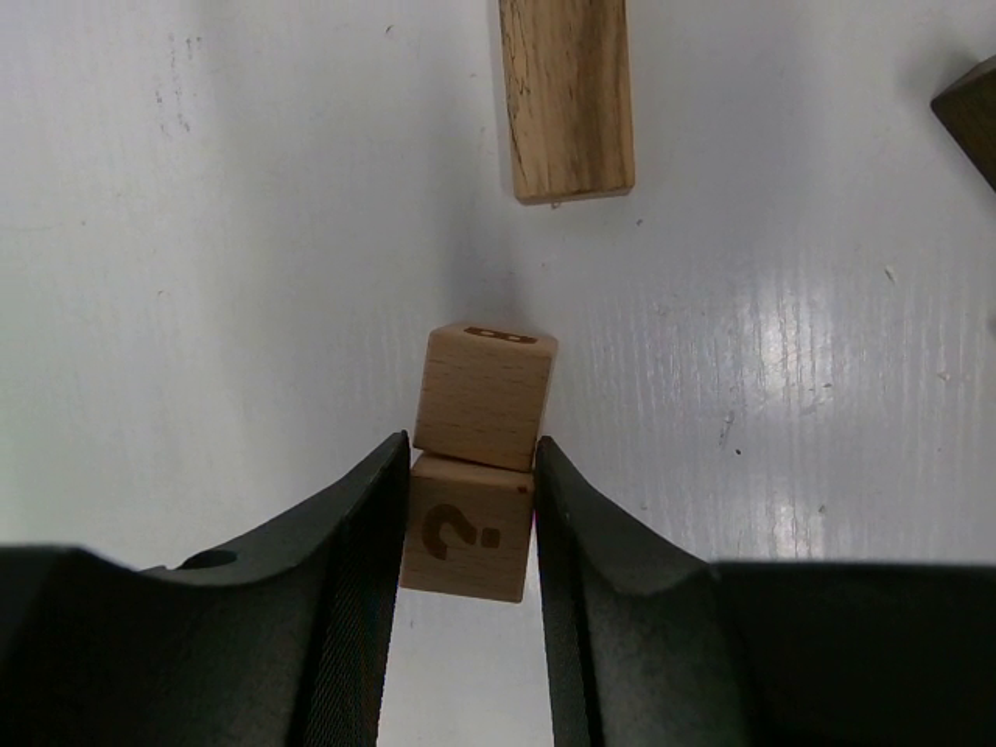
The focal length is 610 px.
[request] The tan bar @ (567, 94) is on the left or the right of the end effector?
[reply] For the tan bar @ (567, 94), it's right.
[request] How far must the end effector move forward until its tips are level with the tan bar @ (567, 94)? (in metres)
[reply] Close to 0.06 metres.
